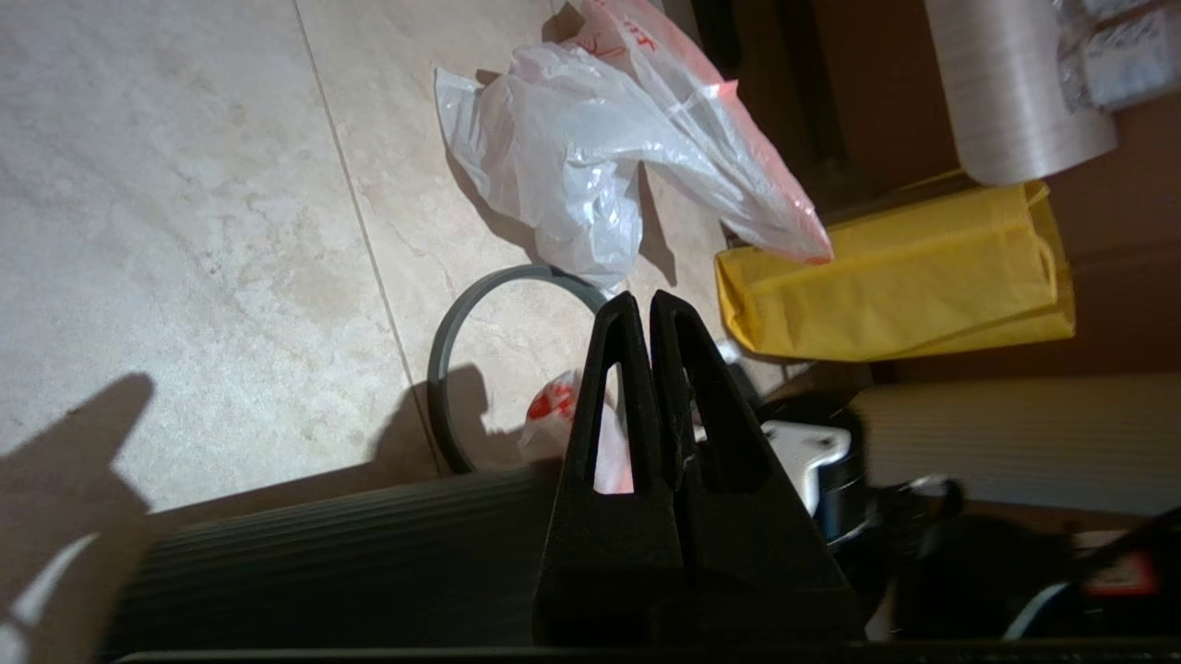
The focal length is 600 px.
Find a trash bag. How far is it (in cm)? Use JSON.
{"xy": [613, 100], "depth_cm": 52.7}
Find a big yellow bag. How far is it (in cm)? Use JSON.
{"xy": [945, 282], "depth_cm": 65.0}
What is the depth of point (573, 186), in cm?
52.1
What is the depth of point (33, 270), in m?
0.386
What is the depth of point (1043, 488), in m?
0.667
